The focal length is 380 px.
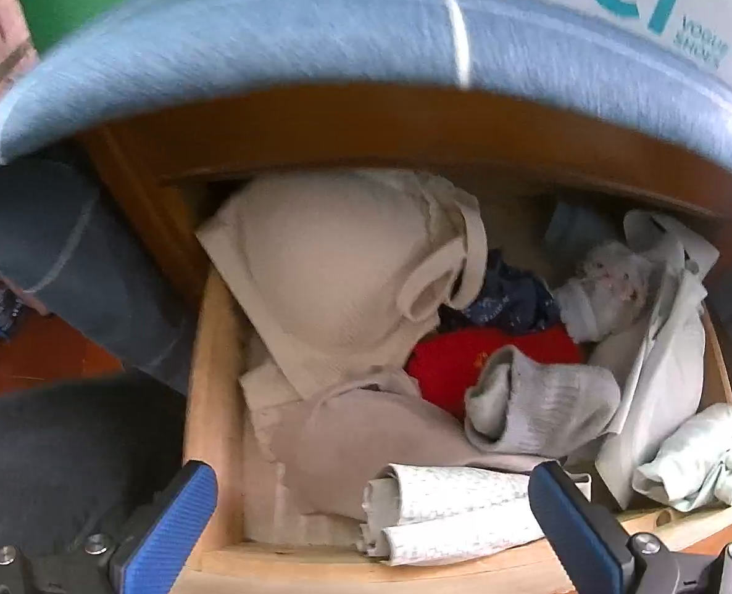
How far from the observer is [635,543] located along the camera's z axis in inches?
2.25

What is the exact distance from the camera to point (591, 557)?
64mm

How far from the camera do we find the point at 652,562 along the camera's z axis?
49mm

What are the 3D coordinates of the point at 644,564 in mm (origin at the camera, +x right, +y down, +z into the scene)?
(62, 55, 50)

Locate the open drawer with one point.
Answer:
[205, 416]

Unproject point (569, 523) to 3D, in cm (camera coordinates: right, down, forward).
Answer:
(5.6, 6.0, 7.8)

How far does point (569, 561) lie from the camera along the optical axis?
7.4cm

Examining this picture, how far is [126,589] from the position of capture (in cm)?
4.9

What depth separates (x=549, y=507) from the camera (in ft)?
0.307

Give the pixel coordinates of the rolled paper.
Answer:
(440,509)

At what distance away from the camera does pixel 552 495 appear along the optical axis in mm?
92

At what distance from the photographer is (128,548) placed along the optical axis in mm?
59

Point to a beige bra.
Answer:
(328, 281)
